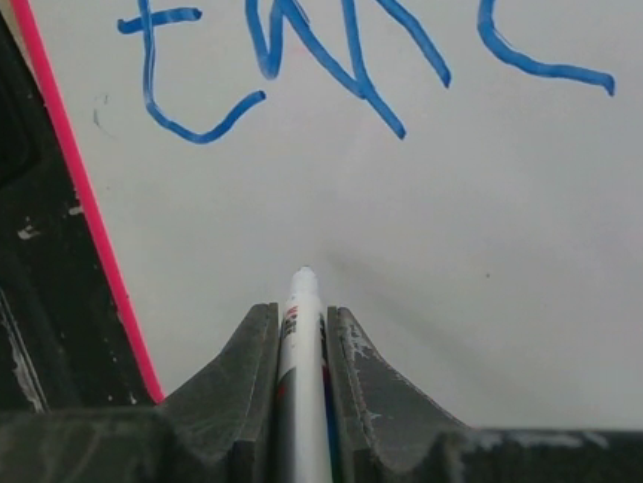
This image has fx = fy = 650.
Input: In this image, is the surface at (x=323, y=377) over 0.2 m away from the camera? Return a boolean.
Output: False
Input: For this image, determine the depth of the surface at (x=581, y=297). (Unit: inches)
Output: 7.7 in, roughly.
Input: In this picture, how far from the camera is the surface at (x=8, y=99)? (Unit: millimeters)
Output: Its depth is about 354 mm.
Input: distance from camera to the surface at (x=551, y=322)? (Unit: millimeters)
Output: 202 mm or so.
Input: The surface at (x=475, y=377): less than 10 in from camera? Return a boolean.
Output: True
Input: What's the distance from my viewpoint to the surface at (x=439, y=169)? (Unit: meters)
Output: About 0.183 m from the camera.
